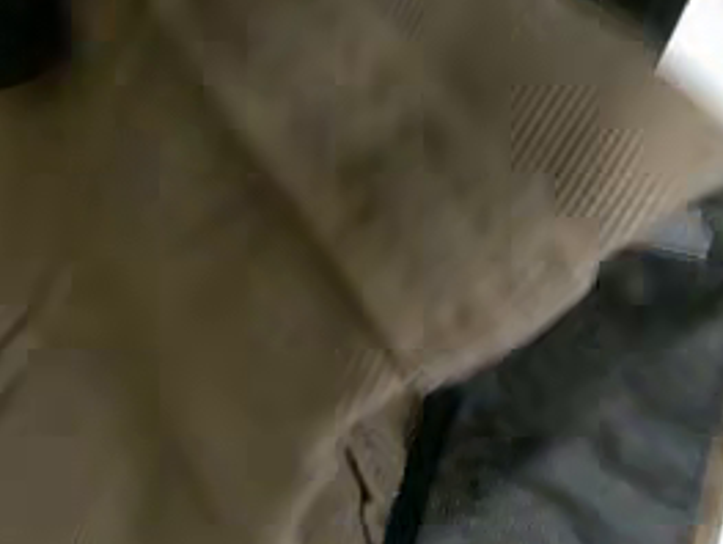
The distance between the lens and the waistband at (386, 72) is 4 inches.
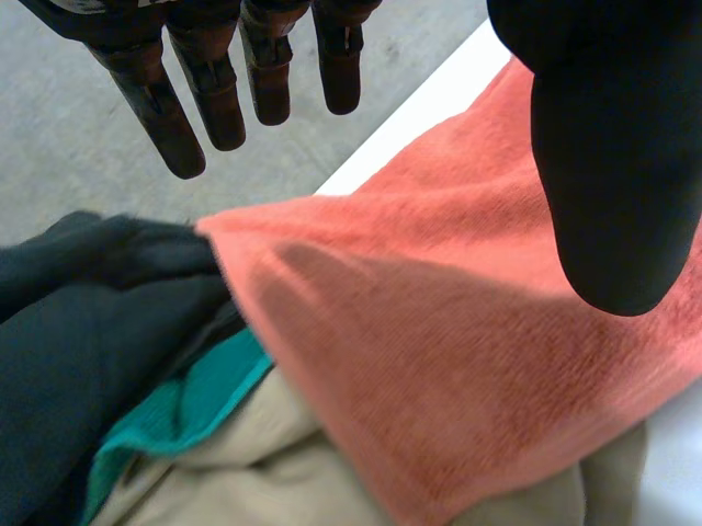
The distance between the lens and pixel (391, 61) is 28 inches.
